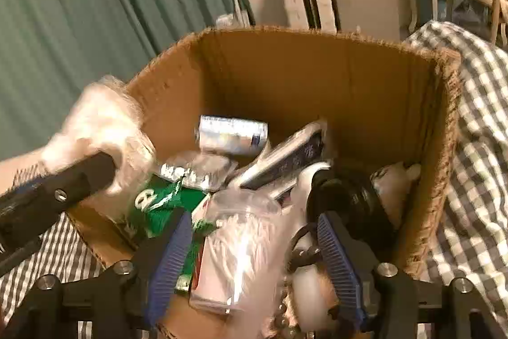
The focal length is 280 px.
Prompt: In the real world, how wide is the can? Answer in a sentence.
Response: It measures about 1.5 in.

Prompt: how long is the thing, the can
Tell me briefly.
Response: Best guess, 3.0 in.

